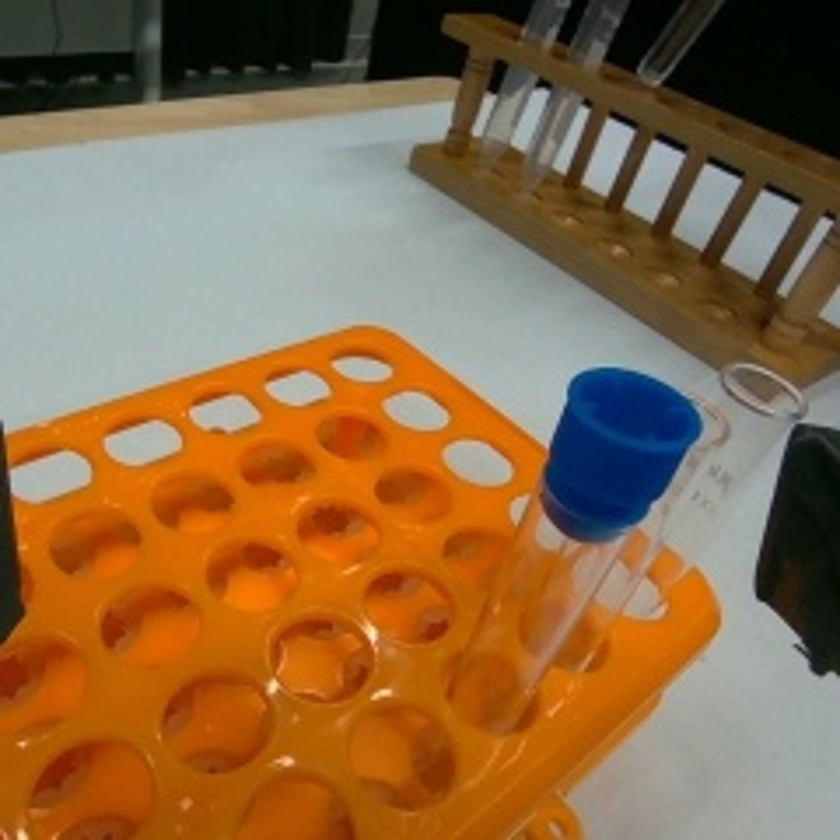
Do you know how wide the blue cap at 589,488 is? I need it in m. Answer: Approximately 0.015m.
